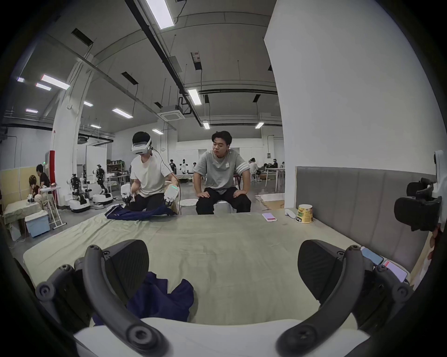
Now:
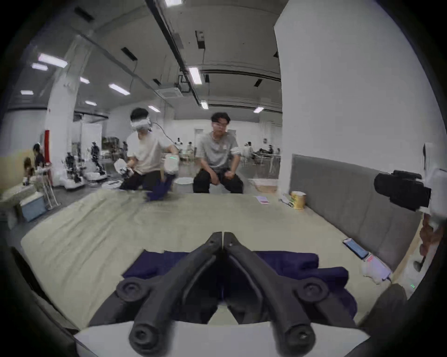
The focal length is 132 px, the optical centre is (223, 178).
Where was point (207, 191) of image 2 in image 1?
[212, 212]
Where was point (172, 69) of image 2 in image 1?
[172, 92]
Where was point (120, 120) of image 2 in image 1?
[125, 143]
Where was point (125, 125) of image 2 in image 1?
[129, 148]
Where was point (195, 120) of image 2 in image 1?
[198, 141]
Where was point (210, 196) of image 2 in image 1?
[214, 217]
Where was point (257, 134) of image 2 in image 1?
[260, 149]
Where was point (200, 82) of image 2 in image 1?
[200, 103]
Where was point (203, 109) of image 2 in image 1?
[205, 130]
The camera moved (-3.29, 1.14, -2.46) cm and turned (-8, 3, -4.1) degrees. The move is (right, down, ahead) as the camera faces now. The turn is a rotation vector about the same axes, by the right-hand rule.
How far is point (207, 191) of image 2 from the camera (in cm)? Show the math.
In image 1: (212, 212)
Lens distortion: small
Corrected for the turn = (212, 212) rotated by (8, -3, 4.1) degrees = (204, 192)
Parallax in x = 204 - 207 = -3 px, too small to triangulate
Depth by eye: about 137.8 cm
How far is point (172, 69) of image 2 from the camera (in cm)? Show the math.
In image 1: (172, 92)
Lens distortion: too large to triangulate
Depth by eye: about 465.6 cm
